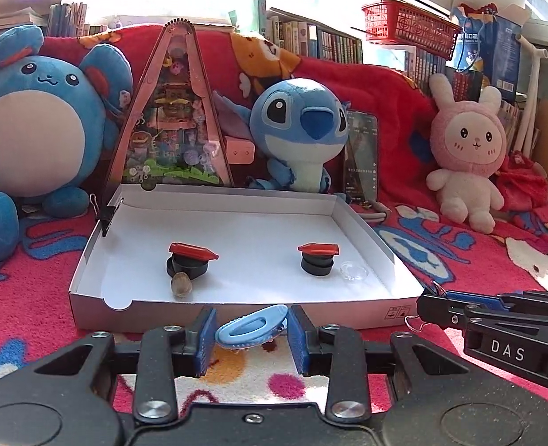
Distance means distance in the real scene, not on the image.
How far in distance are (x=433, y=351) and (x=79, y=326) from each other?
0.232 metres

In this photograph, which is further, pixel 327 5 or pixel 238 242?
pixel 327 5

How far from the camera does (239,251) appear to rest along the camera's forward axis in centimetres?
35.3

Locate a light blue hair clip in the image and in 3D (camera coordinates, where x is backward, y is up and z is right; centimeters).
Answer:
[251,331], at (-14.1, -4.8, -0.9)

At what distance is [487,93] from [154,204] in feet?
2.256

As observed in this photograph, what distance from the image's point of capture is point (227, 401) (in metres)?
0.190

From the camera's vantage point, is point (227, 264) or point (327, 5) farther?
point (327, 5)

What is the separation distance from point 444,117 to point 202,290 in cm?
55.3

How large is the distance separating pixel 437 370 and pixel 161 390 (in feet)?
0.243

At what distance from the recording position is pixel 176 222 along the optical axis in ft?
1.262

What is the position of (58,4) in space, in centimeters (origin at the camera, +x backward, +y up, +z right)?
(-33.5, 33.4, -31.6)

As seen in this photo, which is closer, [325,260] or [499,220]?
[325,260]

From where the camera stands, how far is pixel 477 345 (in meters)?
0.145

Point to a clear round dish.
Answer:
(354, 272)

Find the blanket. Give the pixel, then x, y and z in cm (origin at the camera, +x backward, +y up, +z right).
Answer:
(12,353), at (-16.8, -9.3, -18.6)

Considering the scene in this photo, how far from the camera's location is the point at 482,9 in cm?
60.2

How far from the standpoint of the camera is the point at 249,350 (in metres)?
0.233

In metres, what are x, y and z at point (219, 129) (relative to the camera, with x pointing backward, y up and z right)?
(-0.392, 0.115, -0.066)

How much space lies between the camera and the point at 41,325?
200 mm

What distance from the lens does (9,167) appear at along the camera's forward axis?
0.274m
